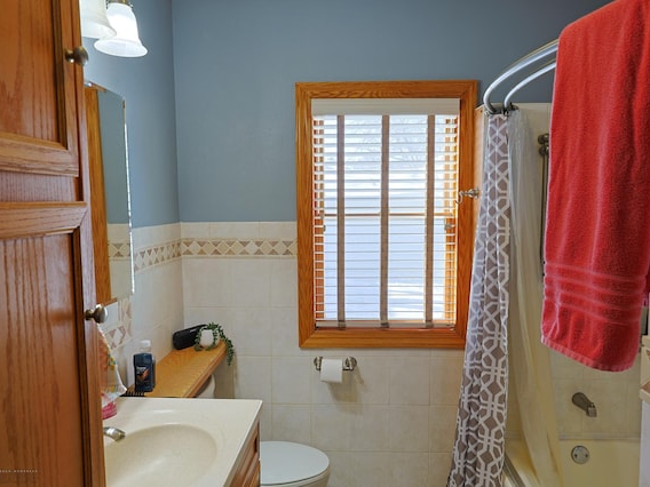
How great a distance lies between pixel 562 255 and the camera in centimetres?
99

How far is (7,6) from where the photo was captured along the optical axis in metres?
0.52

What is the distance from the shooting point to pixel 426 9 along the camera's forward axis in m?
2.06

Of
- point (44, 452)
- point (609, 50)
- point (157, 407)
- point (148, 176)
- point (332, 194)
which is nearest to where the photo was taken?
point (44, 452)

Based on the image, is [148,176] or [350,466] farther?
[350,466]

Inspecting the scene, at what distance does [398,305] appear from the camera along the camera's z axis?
2.23 metres

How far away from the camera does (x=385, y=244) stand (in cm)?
220

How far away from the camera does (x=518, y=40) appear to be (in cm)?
206

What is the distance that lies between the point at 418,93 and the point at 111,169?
4.57 feet

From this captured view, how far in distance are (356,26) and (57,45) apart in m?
1.74

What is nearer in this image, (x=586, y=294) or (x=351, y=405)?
(x=586, y=294)

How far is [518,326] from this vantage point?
5.85 feet

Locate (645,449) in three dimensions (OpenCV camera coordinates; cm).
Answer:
(53, 34, 70)

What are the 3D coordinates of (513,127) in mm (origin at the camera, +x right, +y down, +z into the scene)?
(764, -471, 1736)

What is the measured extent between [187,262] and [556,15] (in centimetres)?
218

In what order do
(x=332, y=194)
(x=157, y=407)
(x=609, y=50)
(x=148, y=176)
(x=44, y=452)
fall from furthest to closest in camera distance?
(x=332, y=194)
(x=148, y=176)
(x=157, y=407)
(x=609, y=50)
(x=44, y=452)

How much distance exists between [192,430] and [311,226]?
116cm

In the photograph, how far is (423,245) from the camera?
2190 millimetres

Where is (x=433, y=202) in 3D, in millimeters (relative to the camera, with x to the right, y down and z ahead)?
(545, -204, 2162)

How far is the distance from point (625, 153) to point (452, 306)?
1497 mm

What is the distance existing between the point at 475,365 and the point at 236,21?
77.0 inches

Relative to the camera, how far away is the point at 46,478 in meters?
0.58

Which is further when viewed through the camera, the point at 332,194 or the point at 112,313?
the point at 332,194
